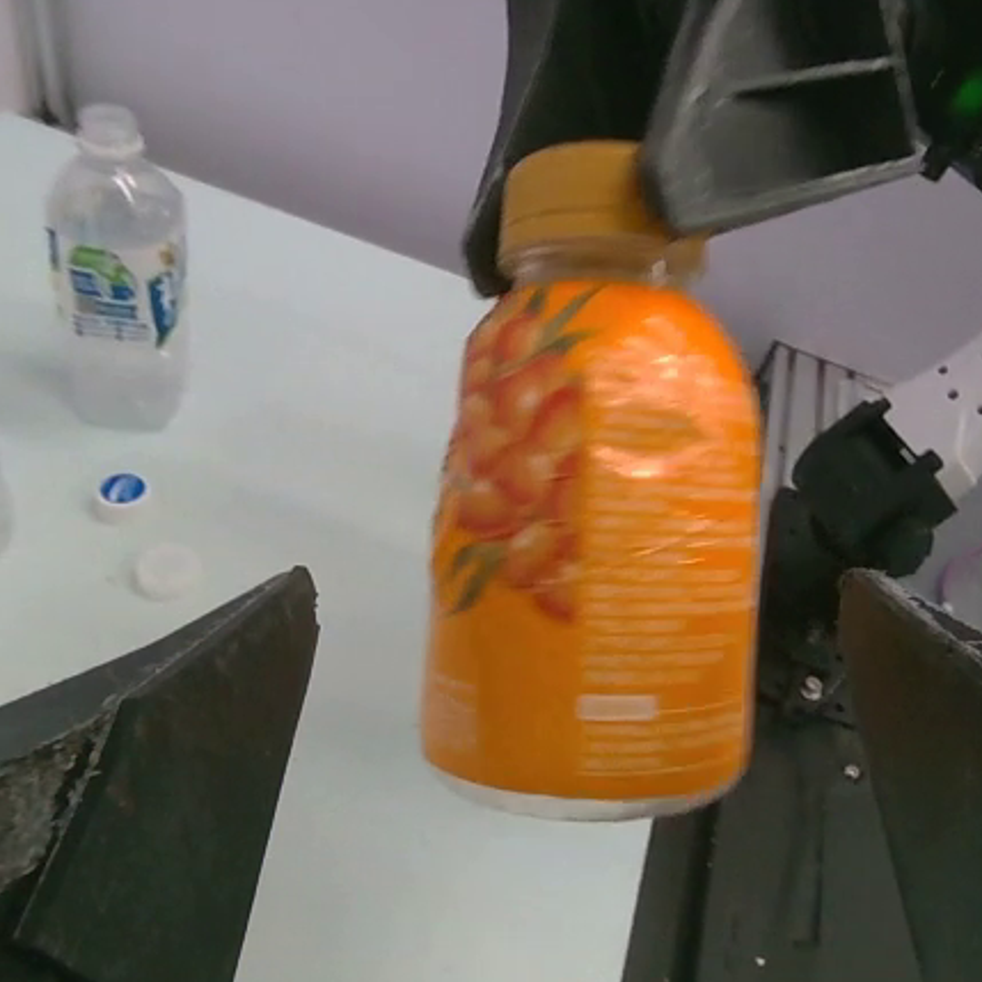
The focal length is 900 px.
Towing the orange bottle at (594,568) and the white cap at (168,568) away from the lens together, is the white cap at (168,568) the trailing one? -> no
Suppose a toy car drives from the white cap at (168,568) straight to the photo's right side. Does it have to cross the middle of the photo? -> yes
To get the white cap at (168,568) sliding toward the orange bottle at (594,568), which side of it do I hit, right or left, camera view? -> left
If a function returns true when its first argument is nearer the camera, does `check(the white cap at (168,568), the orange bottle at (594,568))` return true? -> no
